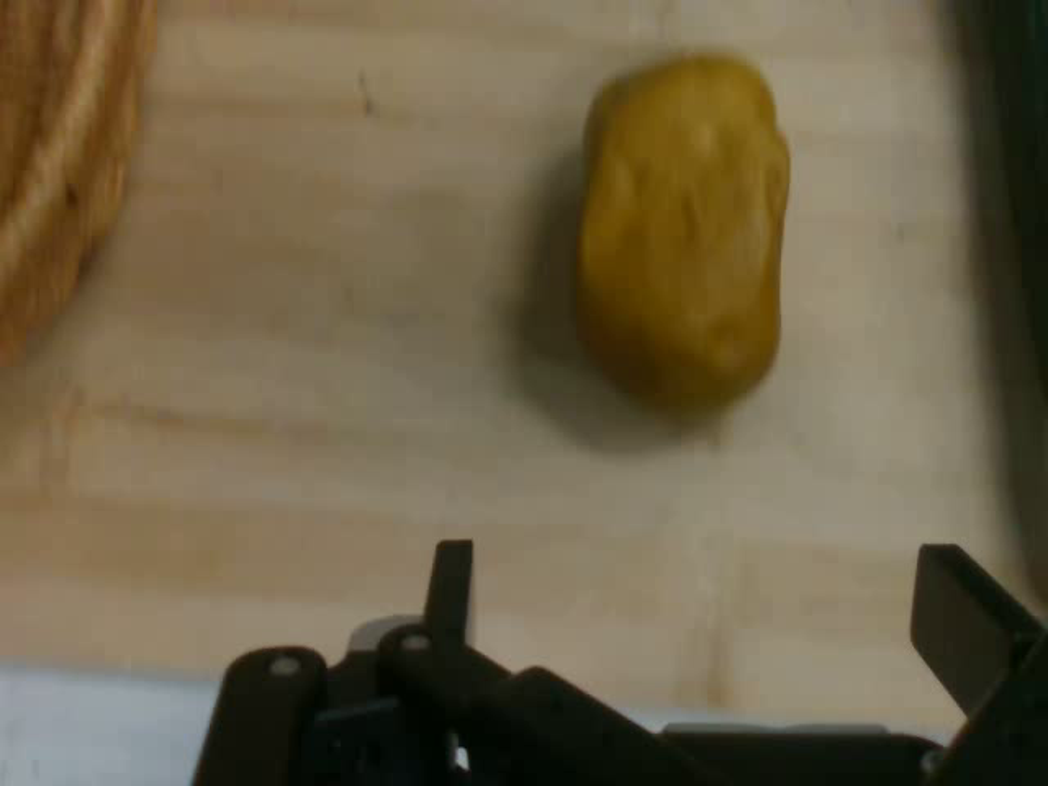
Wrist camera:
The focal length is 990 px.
In reality, the potato is 0.05 m wide.
From the viewpoint of this photo, the potato is 0.24 m away.
The estimated length of the potato is 0.09 m.
